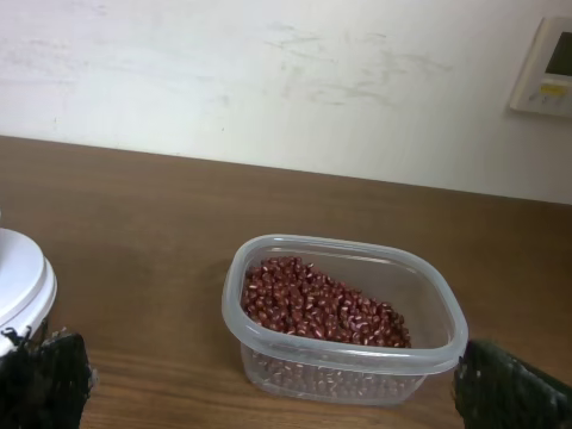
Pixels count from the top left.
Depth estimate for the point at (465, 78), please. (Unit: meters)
0.558 meters
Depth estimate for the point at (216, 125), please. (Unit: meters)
0.594 meters
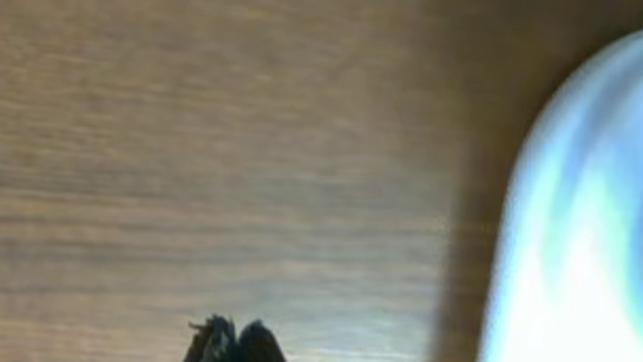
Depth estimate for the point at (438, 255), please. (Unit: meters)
0.250 meters
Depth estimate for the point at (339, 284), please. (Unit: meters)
0.237 meters
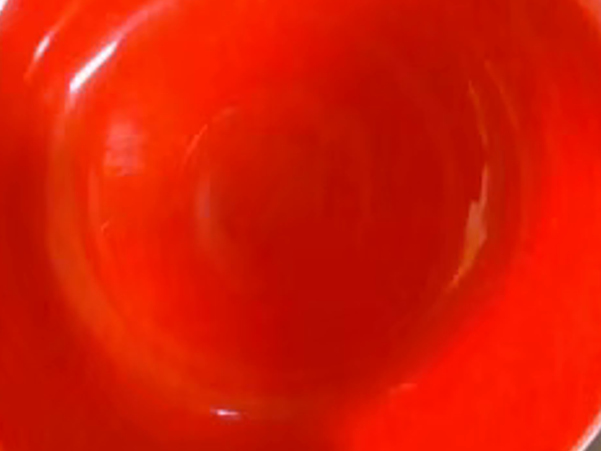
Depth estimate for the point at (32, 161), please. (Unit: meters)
0.087 meters
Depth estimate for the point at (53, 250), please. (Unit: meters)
0.090 meters
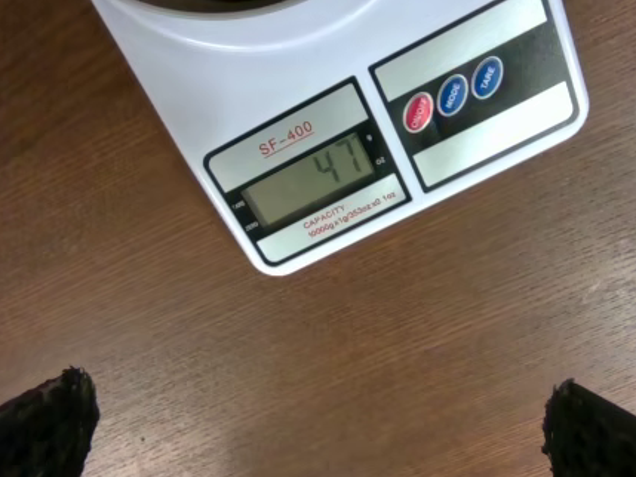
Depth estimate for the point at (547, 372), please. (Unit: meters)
0.237 meters
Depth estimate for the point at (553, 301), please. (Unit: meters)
0.226 meters
